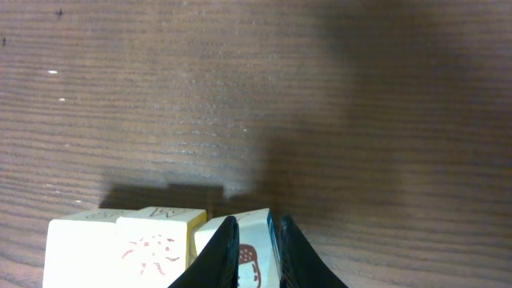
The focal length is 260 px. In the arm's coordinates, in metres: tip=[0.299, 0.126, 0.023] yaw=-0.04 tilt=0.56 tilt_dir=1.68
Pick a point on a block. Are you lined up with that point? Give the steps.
Block: at (81, 239)
Going straight down, the gripper lands at: (254, 234)
Error right in the picture ≈ -0.074 m
Error up in the picture ≈ -0.004 m
Picture right, in the arm's axes = (cos(yaw), sin(yaw)) = (cos(-0.04), sin(-0.04)) = (0.999, -0.040)
Picture up, in the arm's axes = (-sin(yaw), cos(yaw)) = (0.040, 0.999)
Move = error right × picture right + error up × picture up = -0.074 × (0.999, -0.040) + (-0.004) × (0.040, 0.999) = (-0.074, -0.001) m
New position = tip + move = (0.299, 0.126) + (-0.074, -0.001) = (0.225, 0.125) m
Length of the move = √((-0.074)² + (-0.001)²) = 0.074 m
Lined up (within 0.02 m)? 0.074 ≥ 0.02, so no
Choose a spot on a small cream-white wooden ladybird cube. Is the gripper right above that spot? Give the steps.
Small cream-white wooden ladybird cube: at (157, 228)
Going straight down, the gripper lands at: (254, 234)
Error right in the picture ≈ -0.039 m
Error up in the picture ≈ 0.001 m
Picture right, in the arm's axes = (cos(yaw), sin(yaw)) = (cos(-0.04), sin(-0.04)) = (0.999, -0.040)
Picture up, in the arm's axes = (-sin(yaw), cos(yaw)) = (0.040, 0.999)
Move = error right × picture right + error up × picture up = -0.039 × (0.999, -0.040) + 0.001 × (0.040, 0.999) = (-0.039, 0.003) m
New position = tip + move = (0.299, 0.126) + (-0.039, 0.003) = (0.260, 0.129) m
Length of the move = √((-0.039)² + 0.003²) = 0.039 m
Lined up (within 0.02 m)? 0.039 ≥ 0.02, so no
